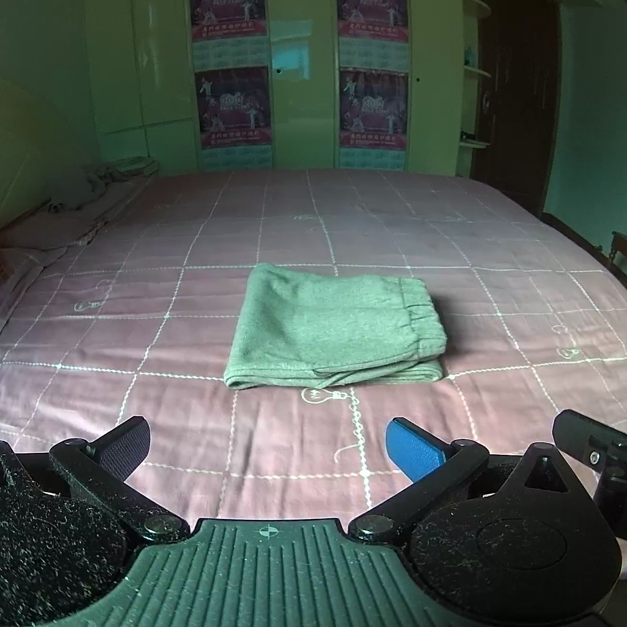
Going straight from the pants at (335, 333) to the bed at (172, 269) covers 394mm.
The length of the pants is about 311mm.
The pants lie at roughly 532mm from the camera.
